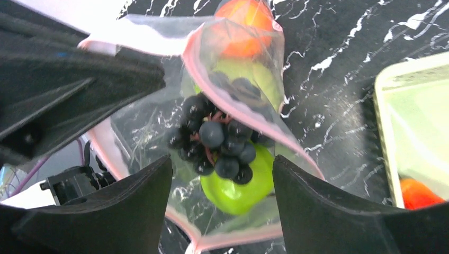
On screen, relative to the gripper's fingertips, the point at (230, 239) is lower.
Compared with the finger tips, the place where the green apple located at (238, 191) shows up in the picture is lower.
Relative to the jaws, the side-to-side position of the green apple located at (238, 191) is 1.4 cm to the right.
